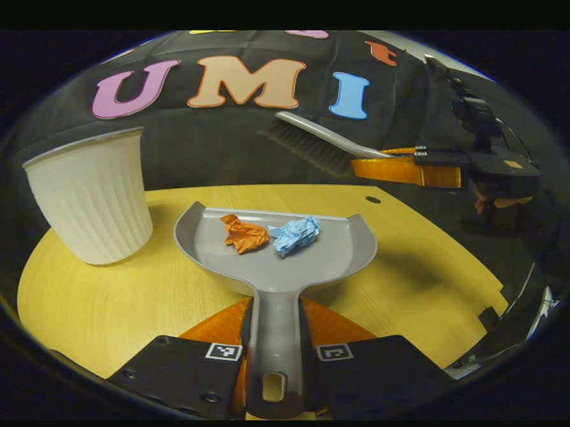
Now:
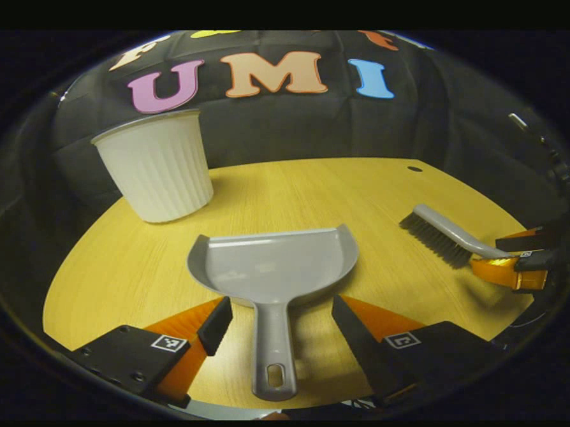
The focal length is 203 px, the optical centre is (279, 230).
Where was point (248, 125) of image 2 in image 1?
[196, 142]
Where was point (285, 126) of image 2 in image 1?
[240, 146]
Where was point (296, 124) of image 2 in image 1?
[253, 144]
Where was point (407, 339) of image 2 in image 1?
on the gripper
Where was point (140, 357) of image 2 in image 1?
on the gripper
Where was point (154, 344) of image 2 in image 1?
on the gripper
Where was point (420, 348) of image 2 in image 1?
on the gripper
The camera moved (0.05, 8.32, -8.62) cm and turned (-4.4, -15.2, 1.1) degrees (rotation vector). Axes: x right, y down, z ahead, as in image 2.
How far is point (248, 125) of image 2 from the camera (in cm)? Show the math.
Match in image 1: (196, 142)
Lens distortion: too large to triangulate
Depth by eye ≈ 54.2 cm
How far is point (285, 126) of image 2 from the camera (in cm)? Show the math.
Match in image 1: (240, 146)
Lens distortion: too large to triangulate
Depth by eye ≈ 55.7 cm
